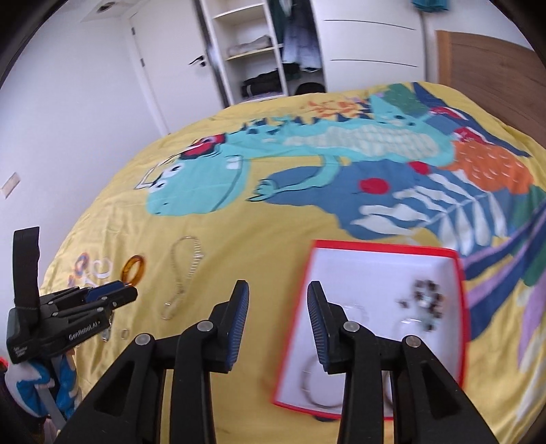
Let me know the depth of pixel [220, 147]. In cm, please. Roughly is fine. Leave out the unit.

63

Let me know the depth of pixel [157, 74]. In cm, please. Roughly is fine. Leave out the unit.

143

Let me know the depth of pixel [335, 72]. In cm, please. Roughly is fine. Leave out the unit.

103

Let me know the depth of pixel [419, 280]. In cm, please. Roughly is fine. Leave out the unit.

23

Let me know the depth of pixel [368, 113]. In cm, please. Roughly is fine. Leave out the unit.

63

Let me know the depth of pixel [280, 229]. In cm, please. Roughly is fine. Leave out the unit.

34

